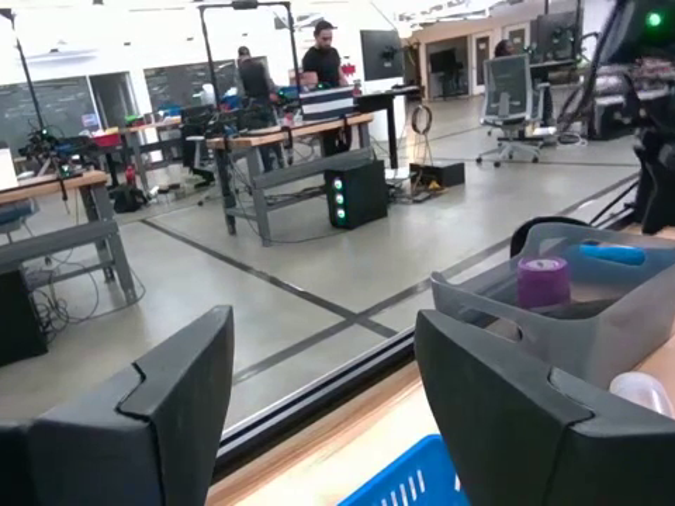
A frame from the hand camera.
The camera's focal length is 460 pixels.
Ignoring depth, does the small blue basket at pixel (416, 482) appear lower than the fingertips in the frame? yes
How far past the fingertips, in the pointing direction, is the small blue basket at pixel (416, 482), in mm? 90 millimetres
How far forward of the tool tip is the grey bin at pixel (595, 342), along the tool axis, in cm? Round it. 17 centimetres
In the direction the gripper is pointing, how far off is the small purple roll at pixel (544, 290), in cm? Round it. 30 centimetres
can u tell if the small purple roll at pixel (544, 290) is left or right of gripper right
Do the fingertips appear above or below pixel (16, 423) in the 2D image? above
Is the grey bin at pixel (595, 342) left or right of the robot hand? right
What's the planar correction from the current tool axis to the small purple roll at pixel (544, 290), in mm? right 239 millimetres and down 123 millimetres
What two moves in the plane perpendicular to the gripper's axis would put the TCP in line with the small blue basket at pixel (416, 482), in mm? right 60 millimetres and down 141 millimetres
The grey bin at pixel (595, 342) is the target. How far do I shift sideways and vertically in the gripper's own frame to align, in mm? right 199 millimetres and down 103 millimetres
